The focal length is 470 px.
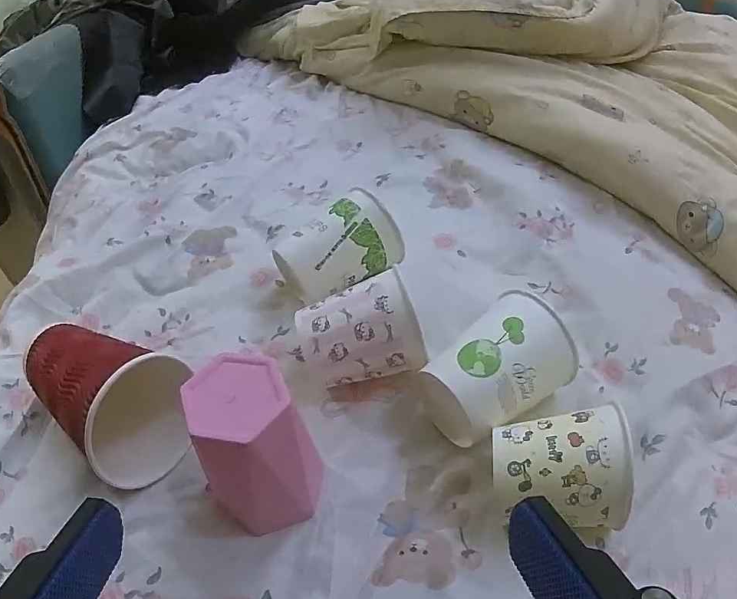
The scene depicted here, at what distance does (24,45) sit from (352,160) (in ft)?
1.711

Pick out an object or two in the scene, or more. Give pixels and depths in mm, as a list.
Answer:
- cream duvet (639, 74): 559 mm

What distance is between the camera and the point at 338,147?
0.547 metres

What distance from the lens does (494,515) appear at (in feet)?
0.785

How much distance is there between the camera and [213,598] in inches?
8.16

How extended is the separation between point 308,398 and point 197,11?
107.4 centimetres

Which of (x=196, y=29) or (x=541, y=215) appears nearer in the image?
(x=541, y=215)

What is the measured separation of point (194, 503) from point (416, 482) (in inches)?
5.31

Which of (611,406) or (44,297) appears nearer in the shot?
(611,406)

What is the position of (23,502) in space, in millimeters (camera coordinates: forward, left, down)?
(235, 233, 132)

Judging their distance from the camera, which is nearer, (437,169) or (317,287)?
(317,287)

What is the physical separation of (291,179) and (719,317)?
17.33 inches

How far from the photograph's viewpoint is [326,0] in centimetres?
86.3

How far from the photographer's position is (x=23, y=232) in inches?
31.56

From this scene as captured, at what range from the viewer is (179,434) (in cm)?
28.0

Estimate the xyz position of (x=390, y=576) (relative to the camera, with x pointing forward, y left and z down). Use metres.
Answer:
(0.215, -0.015, 0.142)

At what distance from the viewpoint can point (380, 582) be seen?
21.3 cm

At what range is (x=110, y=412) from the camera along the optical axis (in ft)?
0.826
